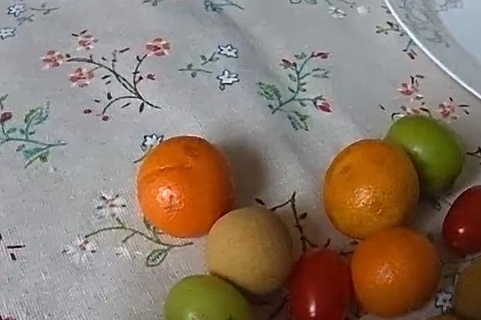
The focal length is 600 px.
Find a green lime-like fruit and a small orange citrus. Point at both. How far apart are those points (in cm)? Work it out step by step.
Green lime-like fruit: at (436, 152), depth ≈ 20.2 cm
Small orange citrus: at (185, 181), depth ≈ 18.8 cm
Gap across the image ≈ 9.2 cm
Depth gap = 20.2 − 18.8 = 1.4 cm
Distance = √(gap across the image² + depth gap²) = √(9.2² + 1.4²) = 9.3 cm
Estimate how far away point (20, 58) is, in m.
0.251
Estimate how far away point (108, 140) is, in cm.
22.6
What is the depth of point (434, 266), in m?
0.177
